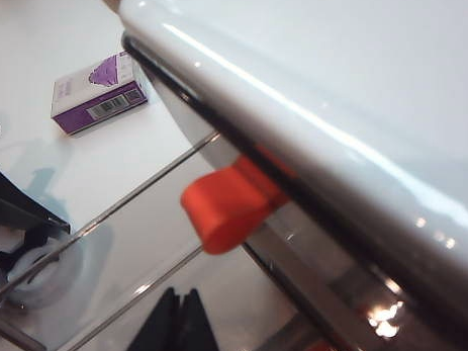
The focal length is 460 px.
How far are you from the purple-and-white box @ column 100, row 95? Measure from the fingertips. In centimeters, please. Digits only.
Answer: 29.3
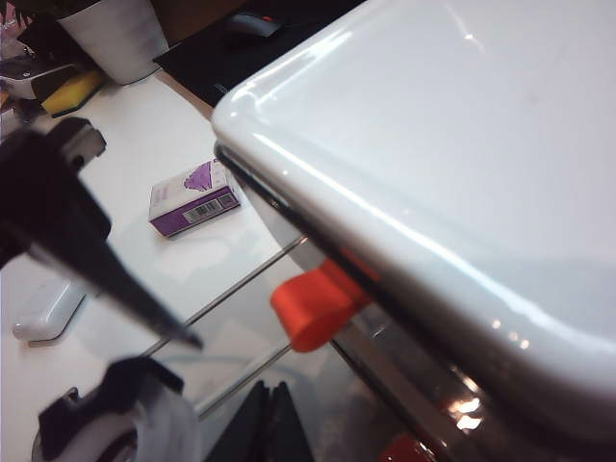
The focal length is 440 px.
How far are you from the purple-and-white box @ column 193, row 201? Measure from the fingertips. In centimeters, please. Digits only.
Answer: 29.3
